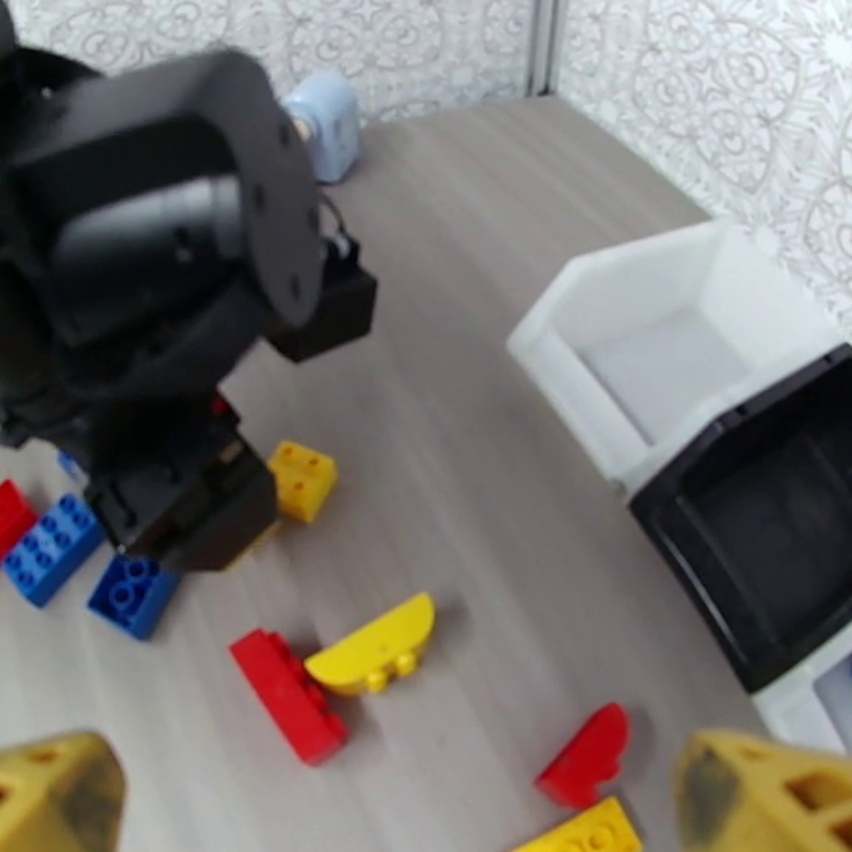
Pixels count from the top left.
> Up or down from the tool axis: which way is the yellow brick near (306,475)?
Down.
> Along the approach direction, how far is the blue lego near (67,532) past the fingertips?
8.1 in.
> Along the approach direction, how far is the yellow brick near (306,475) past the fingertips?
9.3 in.
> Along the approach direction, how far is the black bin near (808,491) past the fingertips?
9.4 in.
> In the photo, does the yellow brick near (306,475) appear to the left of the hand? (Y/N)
Y.
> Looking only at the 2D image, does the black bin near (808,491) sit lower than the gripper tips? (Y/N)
N.
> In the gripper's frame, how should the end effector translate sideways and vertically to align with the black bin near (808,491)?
Right by 10.1 in and down by 3.4 in.
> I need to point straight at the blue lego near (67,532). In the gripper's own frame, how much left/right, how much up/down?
Left by 7.5 in and down by 3.6 in.
